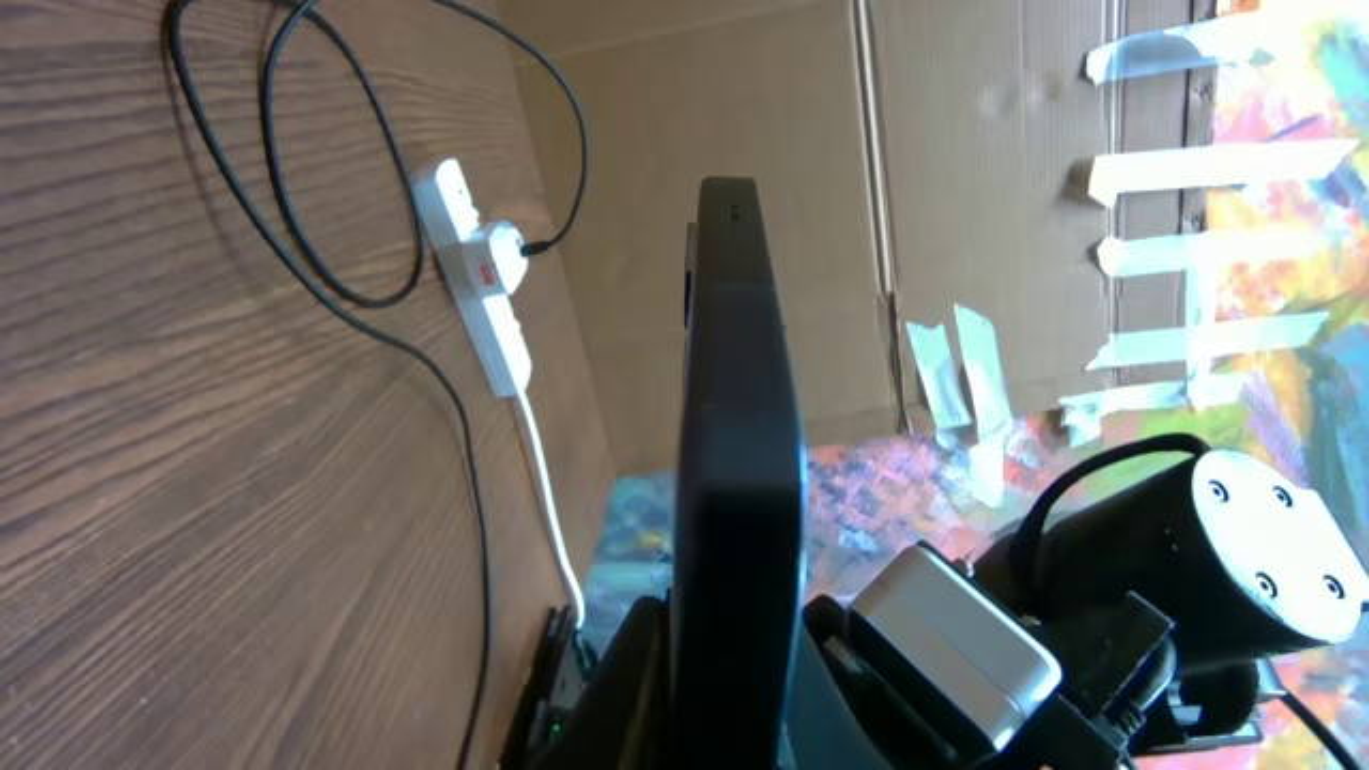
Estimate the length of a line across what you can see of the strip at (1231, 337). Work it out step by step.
Physical span ≈ 32.8 cm
Edges: (1098, 353), (1317, 328)
Span in the image = sqrt((1317 - 1098)^2 + (353 - 328)^2) = 220 px
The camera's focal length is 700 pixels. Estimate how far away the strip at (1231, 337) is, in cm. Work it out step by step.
Depth = focal length * physical span / span in the image = 700 * 32.8 / 220 = 104.4 cm
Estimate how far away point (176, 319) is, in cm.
28.9
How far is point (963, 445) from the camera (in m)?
1.109
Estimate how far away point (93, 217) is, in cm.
25.8
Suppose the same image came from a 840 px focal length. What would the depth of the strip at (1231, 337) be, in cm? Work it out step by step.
Depth = focal length * physical span / span in the image = 840 * 32.8 / 220 = 125.2 cm
